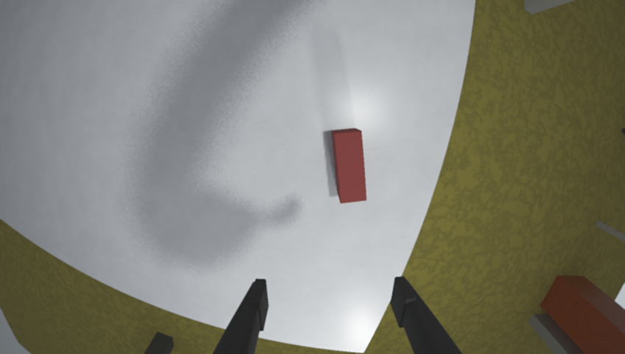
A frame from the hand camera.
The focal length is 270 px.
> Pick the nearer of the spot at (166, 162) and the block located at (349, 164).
the block located at (349, 164)
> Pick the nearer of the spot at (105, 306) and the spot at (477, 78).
the spot at (477, 78)
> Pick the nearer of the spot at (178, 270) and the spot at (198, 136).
the spot at (198, 136)
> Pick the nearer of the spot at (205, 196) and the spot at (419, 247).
the spot at (205, 196)
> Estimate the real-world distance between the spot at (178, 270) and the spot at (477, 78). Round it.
61 inches
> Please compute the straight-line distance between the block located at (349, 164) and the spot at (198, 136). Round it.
9 inches
